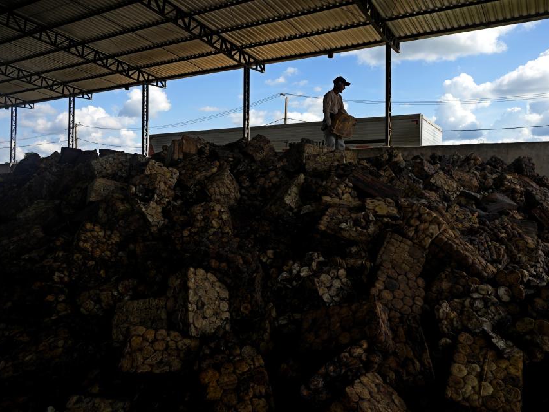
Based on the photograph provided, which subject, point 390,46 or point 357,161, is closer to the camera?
point 357,161

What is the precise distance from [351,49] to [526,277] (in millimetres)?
10459

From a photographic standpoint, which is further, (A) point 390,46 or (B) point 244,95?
(B) point 244,95

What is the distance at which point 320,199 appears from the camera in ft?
17.1

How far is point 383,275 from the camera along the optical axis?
156 inches

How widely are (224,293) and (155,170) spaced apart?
271 cm

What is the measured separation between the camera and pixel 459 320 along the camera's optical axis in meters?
3.51

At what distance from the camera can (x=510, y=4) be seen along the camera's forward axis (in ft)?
31.8

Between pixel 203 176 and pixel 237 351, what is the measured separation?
10.7 ft

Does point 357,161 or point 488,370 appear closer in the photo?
point 488,370

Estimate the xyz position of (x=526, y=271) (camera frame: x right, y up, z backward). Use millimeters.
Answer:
(2881, -755, -4356)

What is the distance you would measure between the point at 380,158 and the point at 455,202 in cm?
159

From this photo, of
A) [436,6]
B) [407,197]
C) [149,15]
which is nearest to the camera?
[407,197]

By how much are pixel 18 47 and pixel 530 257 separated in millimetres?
18931

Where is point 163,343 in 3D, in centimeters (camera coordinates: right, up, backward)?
(-100, -123, -347)

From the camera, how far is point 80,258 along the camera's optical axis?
190 inches

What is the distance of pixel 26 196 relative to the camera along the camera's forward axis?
287 inches

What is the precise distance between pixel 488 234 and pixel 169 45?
42.7ft

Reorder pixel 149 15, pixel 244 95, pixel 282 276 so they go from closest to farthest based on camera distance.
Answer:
pixel 282 276 → pixel 149 15 → pixel 244 95

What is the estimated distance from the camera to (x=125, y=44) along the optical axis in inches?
578

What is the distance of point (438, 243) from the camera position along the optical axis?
422 centimetres

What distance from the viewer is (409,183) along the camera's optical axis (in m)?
6.37

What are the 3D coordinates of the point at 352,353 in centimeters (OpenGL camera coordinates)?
(62, -118, -307)
